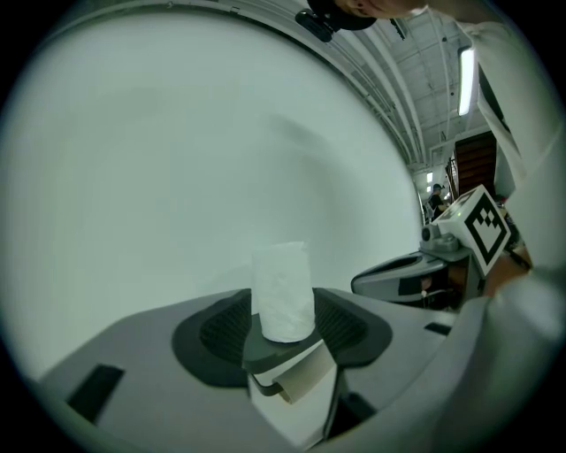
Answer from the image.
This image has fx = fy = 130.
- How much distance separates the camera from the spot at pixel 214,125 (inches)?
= 7
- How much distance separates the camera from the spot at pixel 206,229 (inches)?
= 6
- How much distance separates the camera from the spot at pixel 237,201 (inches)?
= 7
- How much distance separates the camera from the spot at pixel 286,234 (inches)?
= 9
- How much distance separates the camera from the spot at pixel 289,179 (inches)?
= 10
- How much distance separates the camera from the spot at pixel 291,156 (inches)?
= 10
